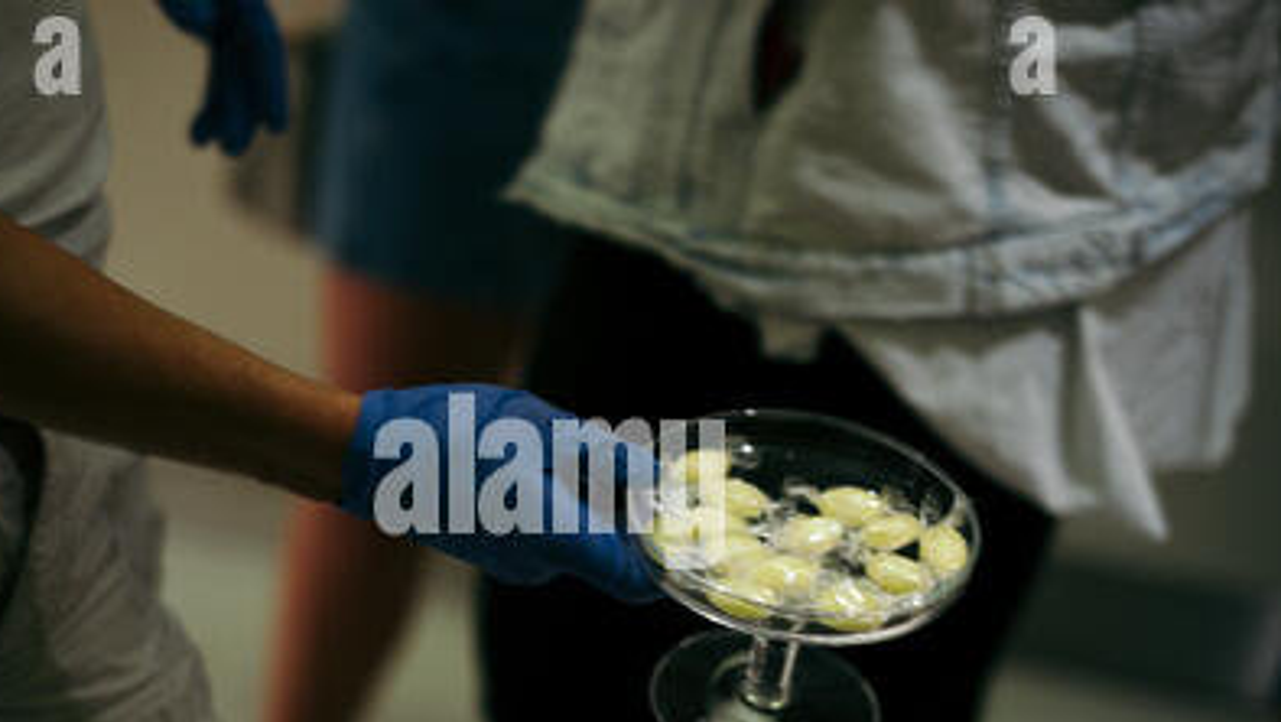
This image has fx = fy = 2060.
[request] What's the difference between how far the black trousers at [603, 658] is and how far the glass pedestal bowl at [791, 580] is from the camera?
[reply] Approximately 203 millimeters.
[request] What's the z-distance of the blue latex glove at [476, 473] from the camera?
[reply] The blue latex glove at [476, 473] sits about 885 millimeters away.
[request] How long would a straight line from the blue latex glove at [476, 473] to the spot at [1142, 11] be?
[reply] ~384 millimeters
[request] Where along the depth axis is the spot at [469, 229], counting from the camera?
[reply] Looks like 1307 millimeters.
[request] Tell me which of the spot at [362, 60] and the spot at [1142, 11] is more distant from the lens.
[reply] That's the spot at [362, 60].
